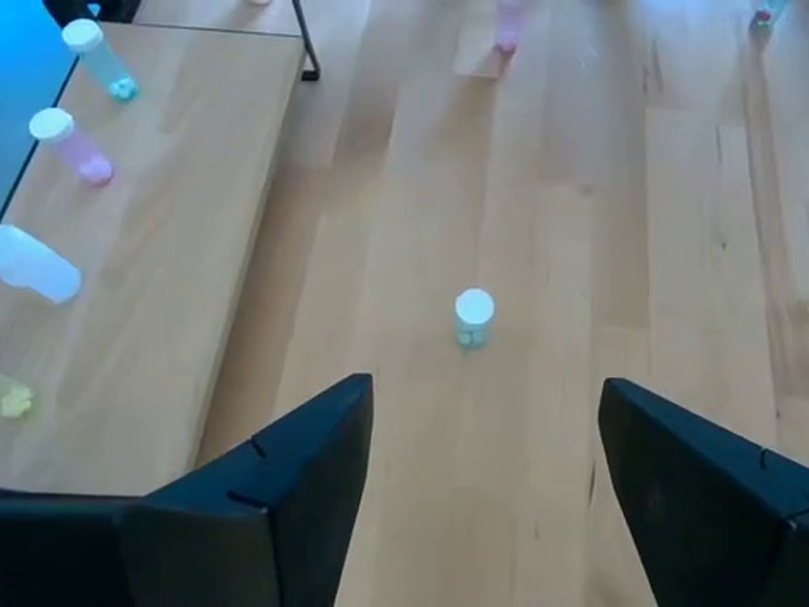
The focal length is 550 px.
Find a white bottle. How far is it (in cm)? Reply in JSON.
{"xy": [14, 255], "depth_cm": 34.9}
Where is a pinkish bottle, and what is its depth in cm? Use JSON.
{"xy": [54, 132], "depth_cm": 38.0}
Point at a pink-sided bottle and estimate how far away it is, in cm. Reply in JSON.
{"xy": [511, 41], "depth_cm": 54.4}
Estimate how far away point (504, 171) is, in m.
0.493
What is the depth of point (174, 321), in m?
0.390
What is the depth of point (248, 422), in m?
0.409
